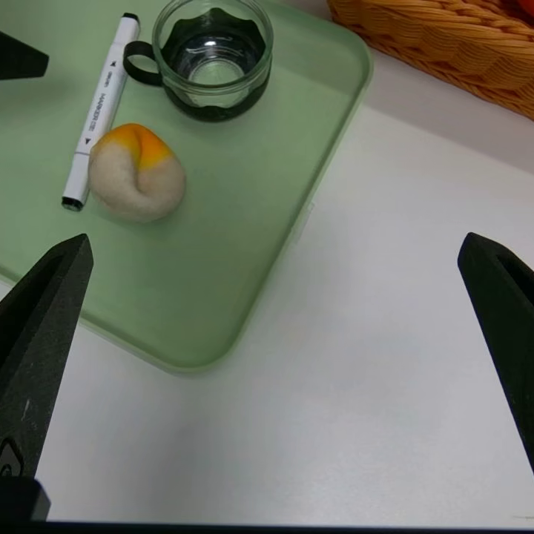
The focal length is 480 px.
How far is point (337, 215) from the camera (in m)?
0.325
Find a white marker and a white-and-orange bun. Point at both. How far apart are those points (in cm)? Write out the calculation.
White marker: at (107, 93), depth ≈ 33.6 cm
White-and-orange bun: at (137, 173), depth ≈ 29.5 cm
Difference across the image ≈ 7.0 cm
Depth difference = 33.6 - 29.5 = 4.1 cm
Straight-line distance = sqrt(difference across the image^2 + depth difference^2) = sqrt(7.0^2 + 4.1^2) = 8.1 cm
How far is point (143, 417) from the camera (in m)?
0.296
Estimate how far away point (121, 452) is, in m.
0.292
